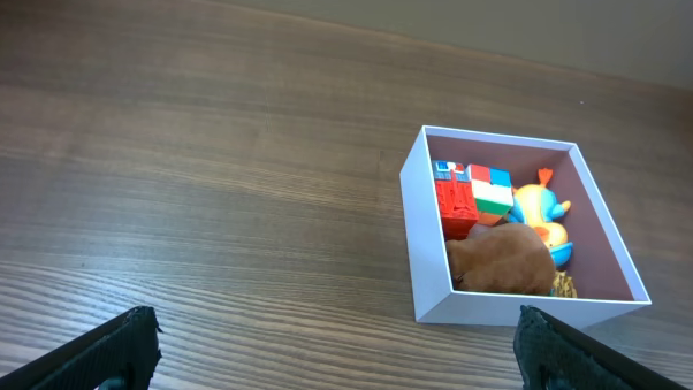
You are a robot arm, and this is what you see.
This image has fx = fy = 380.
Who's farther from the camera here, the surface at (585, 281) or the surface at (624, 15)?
The surface at (624, 15)

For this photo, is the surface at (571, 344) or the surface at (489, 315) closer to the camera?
The surface at (571, 344)

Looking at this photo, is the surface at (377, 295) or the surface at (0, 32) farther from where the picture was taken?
The surface at (0, 32)

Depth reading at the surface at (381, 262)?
~41.3 cm

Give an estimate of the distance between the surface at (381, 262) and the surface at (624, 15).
~59.0 cm

